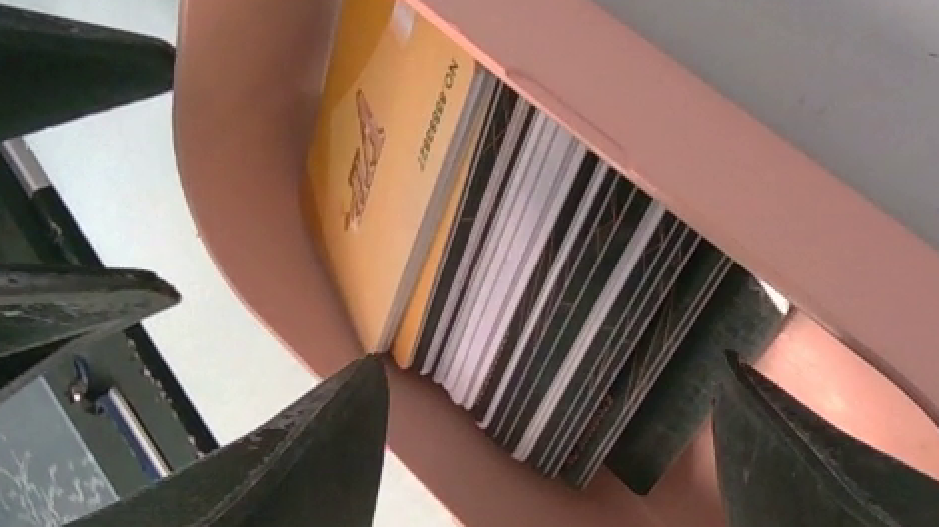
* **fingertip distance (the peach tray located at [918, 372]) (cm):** 6.2
